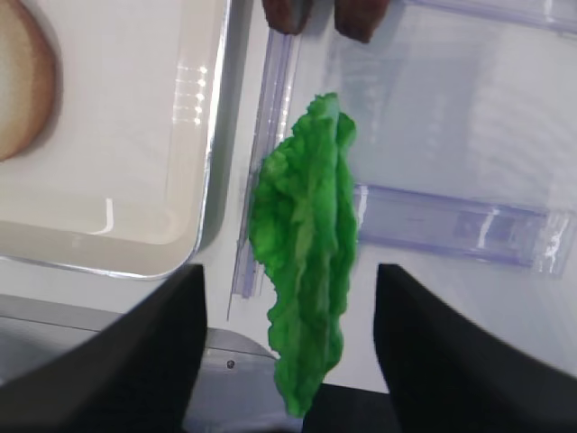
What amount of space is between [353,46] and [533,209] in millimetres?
133

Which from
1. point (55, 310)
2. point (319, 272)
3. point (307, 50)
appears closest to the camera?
point (319, 272)

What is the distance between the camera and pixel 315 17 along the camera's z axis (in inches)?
8.73

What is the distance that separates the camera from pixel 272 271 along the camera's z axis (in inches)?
9.52

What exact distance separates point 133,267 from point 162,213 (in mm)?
33

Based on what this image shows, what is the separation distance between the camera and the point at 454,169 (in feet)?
0.79

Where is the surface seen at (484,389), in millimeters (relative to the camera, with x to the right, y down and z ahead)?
(27, 26, 63)

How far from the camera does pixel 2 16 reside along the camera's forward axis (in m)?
0.20

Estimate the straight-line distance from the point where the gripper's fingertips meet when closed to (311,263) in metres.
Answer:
0.03

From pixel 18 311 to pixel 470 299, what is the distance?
492 millimetres

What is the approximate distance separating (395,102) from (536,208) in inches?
3.91

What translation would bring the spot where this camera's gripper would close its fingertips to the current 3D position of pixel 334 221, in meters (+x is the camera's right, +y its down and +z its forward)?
(0.015, -0.019, 0.024)

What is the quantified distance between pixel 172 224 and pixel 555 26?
0.736 ft

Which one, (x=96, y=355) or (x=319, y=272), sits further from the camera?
(x=319, y=272)

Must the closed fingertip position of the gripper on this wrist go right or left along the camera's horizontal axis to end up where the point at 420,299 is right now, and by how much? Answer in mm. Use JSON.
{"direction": "right", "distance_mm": 29}

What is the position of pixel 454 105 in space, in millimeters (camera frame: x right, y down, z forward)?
(86, -51, 232)

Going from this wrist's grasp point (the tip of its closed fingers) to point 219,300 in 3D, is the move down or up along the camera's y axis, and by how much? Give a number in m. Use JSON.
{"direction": "down", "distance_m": 0.033}

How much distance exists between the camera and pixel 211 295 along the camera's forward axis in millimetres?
262

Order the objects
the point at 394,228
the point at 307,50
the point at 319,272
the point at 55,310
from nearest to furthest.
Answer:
1. the point at 319,272
2. the point at 307,50
3. the point at 394,228
4. the point at 55,310

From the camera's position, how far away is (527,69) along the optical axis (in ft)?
0.74

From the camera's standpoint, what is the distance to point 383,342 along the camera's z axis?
112 millimetres

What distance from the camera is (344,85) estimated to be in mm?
230

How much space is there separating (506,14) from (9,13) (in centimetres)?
23.8

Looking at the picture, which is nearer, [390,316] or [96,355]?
[96,355]

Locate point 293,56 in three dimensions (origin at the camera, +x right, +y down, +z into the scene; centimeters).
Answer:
(0.1, -7.5, 22.7)

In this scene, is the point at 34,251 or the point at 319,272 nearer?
the point at 319,272

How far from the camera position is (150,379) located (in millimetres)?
78
